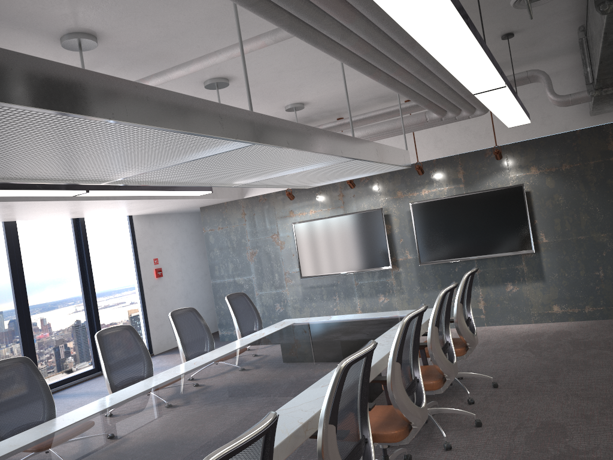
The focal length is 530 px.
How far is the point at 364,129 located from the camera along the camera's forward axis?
650 cm

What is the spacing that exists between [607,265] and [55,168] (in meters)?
6.71

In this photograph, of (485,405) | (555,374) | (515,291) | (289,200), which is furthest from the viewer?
(289,200)

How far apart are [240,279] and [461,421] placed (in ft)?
19.2

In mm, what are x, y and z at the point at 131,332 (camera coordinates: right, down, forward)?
(-1594, 929, 4832)

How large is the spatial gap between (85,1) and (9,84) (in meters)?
1.80

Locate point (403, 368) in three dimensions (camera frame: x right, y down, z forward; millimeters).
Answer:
(624, 889, 3407)

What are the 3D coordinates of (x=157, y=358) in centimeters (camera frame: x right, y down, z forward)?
(-258, 223, 922)

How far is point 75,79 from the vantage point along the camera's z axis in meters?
2.05

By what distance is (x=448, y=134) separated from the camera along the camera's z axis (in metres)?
7.79

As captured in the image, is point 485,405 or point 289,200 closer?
point 485,405

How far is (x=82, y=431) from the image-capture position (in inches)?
126

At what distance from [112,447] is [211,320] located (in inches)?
330

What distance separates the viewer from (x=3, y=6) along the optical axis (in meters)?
3.20

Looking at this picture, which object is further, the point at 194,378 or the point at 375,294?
the point at 375,294

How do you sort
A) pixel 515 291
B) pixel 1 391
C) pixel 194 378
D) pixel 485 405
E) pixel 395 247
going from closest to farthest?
pixel 1 391, pixel 194 378, pixel 485 405, pixel 515 291, pixel 395 247

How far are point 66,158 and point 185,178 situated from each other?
1494 millimetres

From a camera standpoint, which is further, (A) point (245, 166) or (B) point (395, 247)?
(B) point (395, 247)

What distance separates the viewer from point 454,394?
198 inches

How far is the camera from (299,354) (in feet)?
14.4

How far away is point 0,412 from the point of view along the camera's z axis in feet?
11.6

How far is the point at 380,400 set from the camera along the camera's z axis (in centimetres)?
520

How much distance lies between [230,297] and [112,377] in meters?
1.89
